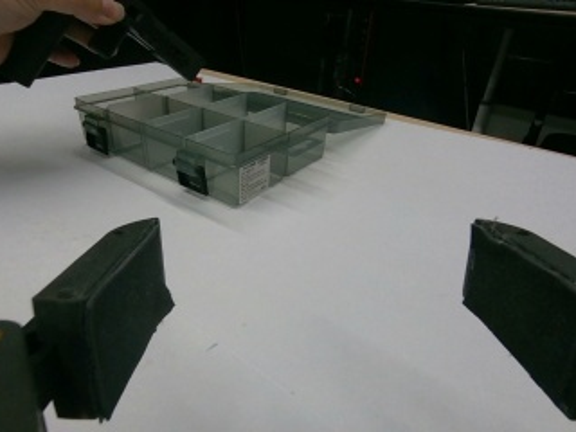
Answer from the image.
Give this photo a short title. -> Open Organizer on a White Table
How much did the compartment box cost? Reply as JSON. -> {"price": null, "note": "can't tell from the photo"}
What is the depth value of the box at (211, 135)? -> 297 millimetres
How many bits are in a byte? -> Eight bits
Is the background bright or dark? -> Mostly dark
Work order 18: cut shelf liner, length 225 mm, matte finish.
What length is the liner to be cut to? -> The liner is to be cut to 225 mm.
